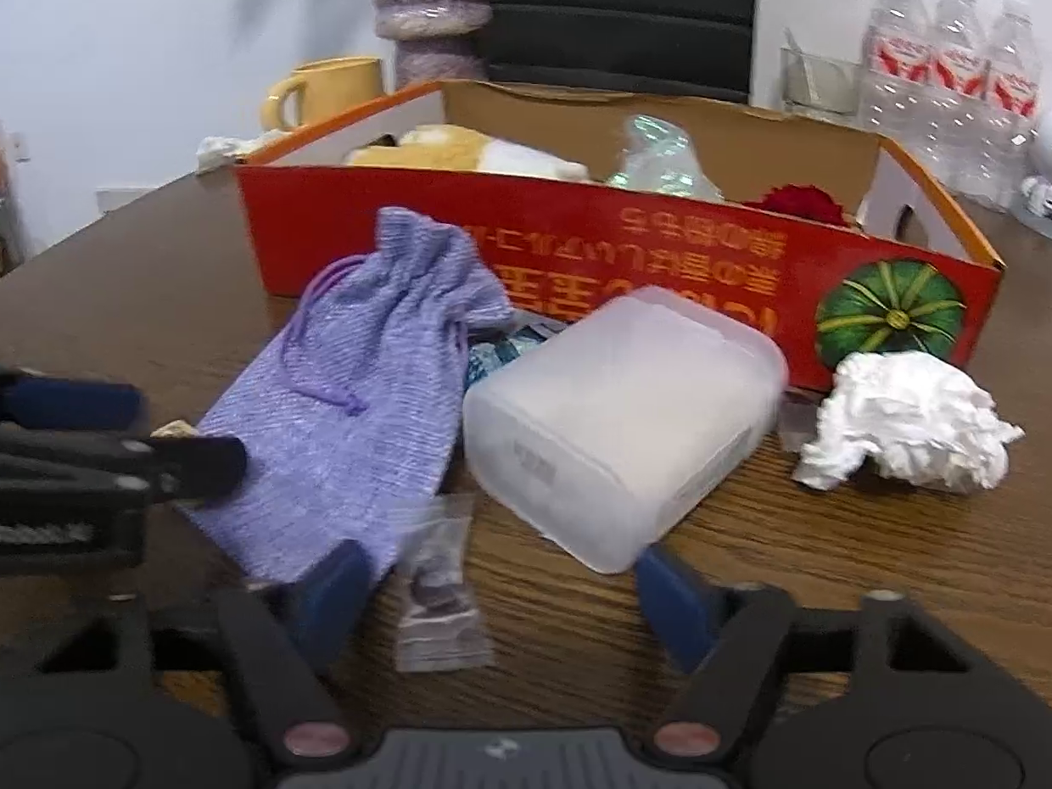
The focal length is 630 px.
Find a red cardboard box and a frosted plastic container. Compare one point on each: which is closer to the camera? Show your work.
Red cardboard box: at (915, 277), depth ~ 18.8 cm
Frosted plastic container: at (604, 434), depth ~ 16.4 cm
Depths: 16.4 < 18.8
Answer: frosted plastic container
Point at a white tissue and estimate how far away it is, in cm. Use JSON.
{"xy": [910, 411], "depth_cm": 16.7}
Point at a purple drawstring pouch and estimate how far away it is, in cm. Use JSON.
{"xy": [344, 415], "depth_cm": 20.2}
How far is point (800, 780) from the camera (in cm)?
4.7
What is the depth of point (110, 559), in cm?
11.2
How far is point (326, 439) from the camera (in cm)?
19.9
